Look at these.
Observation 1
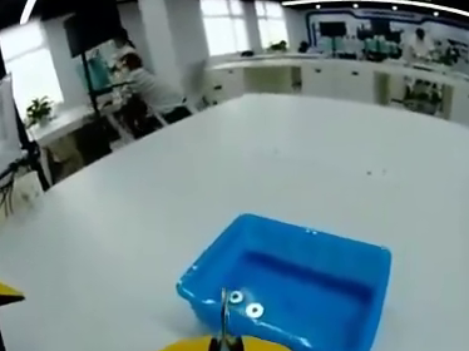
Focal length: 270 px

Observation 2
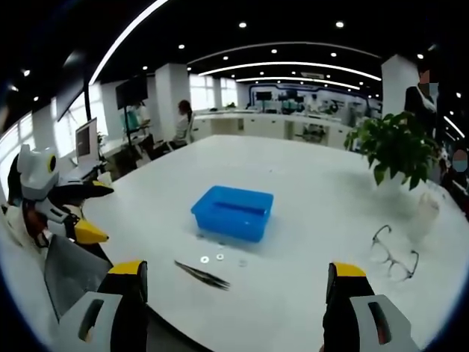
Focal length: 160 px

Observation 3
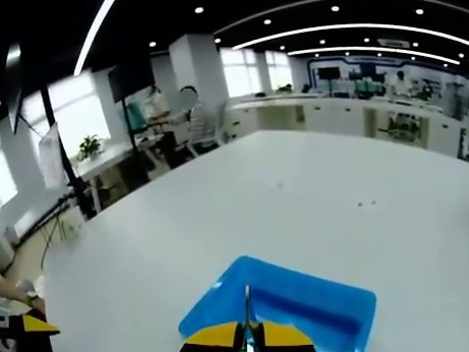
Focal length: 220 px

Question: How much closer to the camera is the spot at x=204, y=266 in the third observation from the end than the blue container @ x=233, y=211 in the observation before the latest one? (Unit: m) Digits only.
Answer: 0.163

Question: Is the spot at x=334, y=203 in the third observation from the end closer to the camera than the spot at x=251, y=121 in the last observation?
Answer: yes

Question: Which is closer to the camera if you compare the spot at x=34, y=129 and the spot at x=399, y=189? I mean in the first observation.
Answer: spot at x=399, y=189

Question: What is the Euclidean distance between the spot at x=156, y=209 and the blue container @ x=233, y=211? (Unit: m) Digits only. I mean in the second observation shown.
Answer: 0.241

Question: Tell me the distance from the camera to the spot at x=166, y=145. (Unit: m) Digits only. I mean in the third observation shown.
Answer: 2.487

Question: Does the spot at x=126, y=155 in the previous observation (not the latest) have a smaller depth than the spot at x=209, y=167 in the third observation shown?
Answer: no

